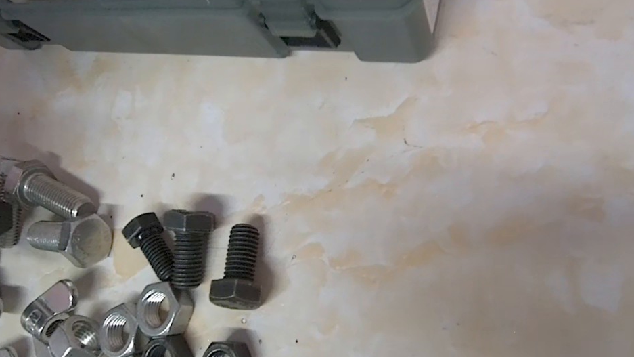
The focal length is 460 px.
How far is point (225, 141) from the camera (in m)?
0.230
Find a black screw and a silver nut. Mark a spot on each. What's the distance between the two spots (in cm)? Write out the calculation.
Black screw: pixel (142, 229), depth ≈ 22.3 cm
Silver nut: pixel (164, 309), depth ≈ 22.6 cm
Difference across the image ≈ 3.8 cm
Depth difference = 22.6 − 22.3 = 0.3 cm
Distance = √(difference across the image² + depth difference²) = √(3.8² + 0.3²) = 3.8 cm
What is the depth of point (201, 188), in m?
0.232
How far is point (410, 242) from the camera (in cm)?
18.6
